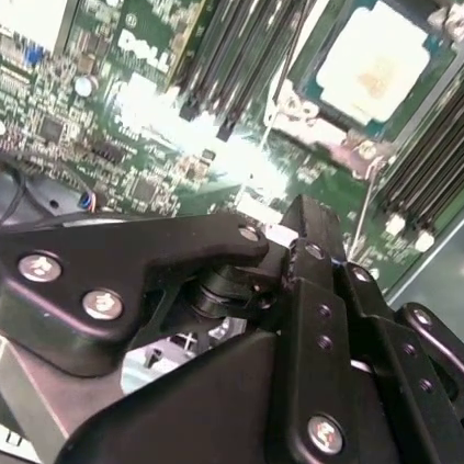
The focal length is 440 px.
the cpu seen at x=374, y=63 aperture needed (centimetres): 4
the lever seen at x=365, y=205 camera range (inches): 10
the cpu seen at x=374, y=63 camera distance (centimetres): 21
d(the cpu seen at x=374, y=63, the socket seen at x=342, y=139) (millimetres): 40
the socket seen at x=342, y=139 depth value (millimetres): 227
